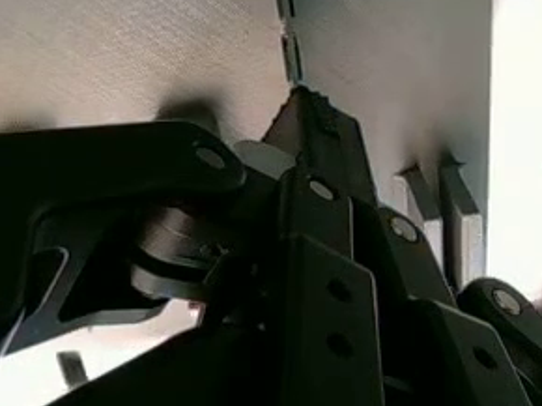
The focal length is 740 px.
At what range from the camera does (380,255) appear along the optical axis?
0.12m

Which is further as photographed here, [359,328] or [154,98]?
[154,98]

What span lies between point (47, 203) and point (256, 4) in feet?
0.34

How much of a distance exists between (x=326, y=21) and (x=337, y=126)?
0.04 meters

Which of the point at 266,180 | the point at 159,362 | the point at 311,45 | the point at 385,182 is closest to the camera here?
the point at 159,362

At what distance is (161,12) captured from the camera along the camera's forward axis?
0.592 ft

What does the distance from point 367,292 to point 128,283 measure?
3.7 cm

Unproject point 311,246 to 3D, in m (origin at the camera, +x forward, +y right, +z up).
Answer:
(0.102, 0.006, -0.006)

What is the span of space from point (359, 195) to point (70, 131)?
0.05 metres

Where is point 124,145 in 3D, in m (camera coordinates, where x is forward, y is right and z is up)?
(0.110, -0.022, 0.009)

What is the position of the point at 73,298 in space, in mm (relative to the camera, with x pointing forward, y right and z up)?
(106, -28, -14)

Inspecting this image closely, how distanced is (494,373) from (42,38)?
0.14m

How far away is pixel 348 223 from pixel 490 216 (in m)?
0.12

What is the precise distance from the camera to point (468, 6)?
184mm

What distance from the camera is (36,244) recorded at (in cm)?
9.0

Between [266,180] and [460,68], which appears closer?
[266,180]

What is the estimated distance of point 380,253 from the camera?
12.2 centimetres

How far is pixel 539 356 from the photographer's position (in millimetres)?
115

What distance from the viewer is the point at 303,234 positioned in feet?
0.35

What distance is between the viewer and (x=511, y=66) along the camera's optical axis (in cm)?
19.6

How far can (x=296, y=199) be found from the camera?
118mm

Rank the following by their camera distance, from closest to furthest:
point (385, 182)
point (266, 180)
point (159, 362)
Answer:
1. point (159, 362)
2. point (266, 180)
3. point (385, 182)

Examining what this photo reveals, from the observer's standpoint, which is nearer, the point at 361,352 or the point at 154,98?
the point at 361,352
